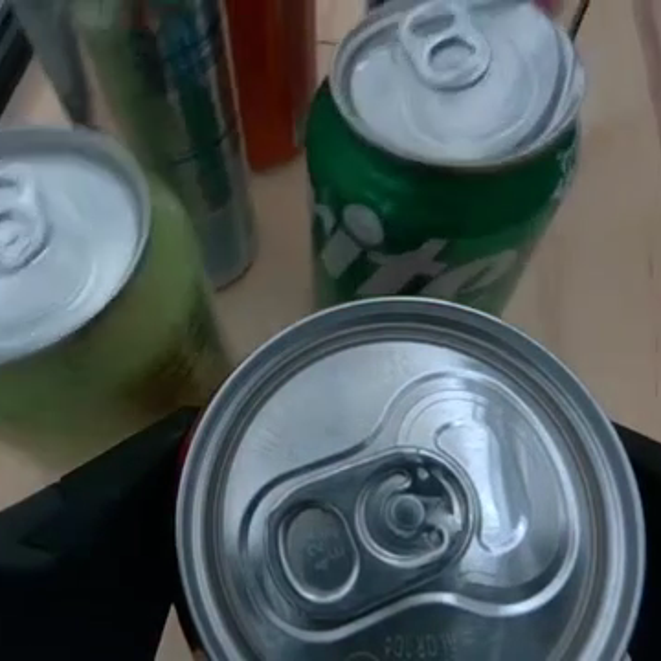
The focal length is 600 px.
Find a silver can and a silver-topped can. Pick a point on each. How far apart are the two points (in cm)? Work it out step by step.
Silver can: pixel (412, 515), depth ≈ 7.8 cm
Silver-topped can: pixel (28, 283), depth ≈ 10.2 cm
Gap across the image ≈ 7.1 cm
Depth gap = 10.2 - 7.8 = 2.4 cm
Total distance = √(gap across the image² + depth gap²) = √(7.1² + 2.4²) = 7.5 cm
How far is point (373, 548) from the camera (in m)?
0.076
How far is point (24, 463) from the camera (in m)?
0.256
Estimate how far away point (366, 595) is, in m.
0.074
